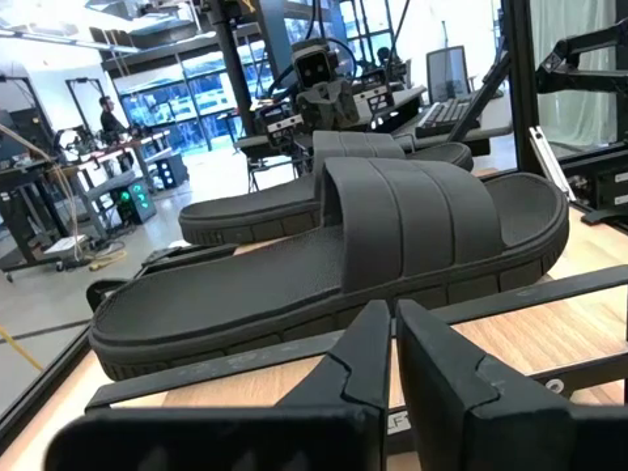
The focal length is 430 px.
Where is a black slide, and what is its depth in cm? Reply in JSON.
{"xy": [435, 237], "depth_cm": 20.1}
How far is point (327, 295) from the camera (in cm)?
20.5
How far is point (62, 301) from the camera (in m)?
3.308
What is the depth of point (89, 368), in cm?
54.3
